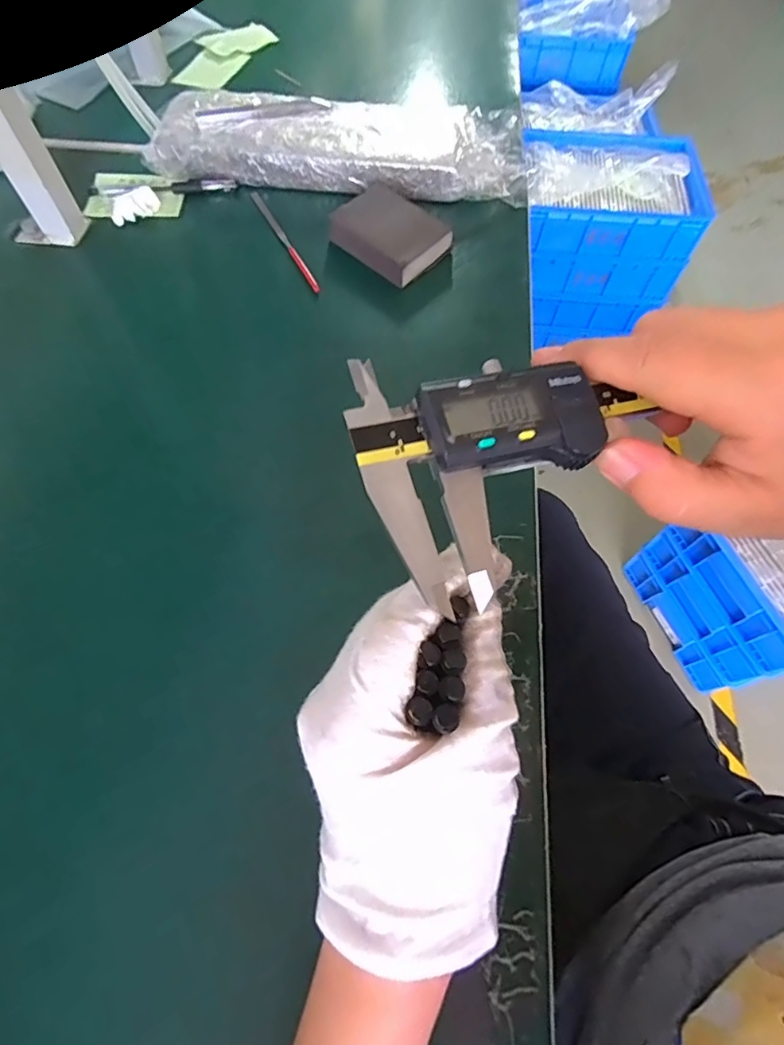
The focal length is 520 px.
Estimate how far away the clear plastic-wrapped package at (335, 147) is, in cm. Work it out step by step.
Endpoints: (150, 140), (525, 166)
Actual size ≈ 37.3 cm
Apparent size = √((525 − 150)² + (166 − 140)²) = 376 px
Distance from the camera = focal length × actual size / apparent size = 520 × 37.3 / 376 = 51.6 cm
